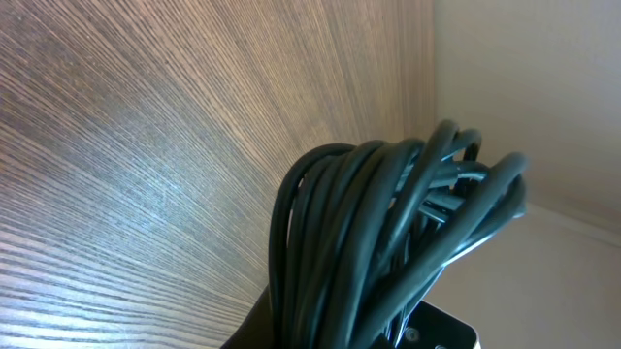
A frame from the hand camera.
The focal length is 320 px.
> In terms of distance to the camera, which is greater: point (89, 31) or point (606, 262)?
point (606, 262)
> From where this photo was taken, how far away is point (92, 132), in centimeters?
18.2 centimetres
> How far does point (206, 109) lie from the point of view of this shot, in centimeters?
23.6 centimetres
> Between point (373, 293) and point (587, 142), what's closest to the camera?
point (373, 293)
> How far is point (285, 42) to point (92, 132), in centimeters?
16.8 centimetres
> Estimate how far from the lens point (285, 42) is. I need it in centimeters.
27.5 centimetres
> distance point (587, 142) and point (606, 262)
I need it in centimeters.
30.2 centimetres
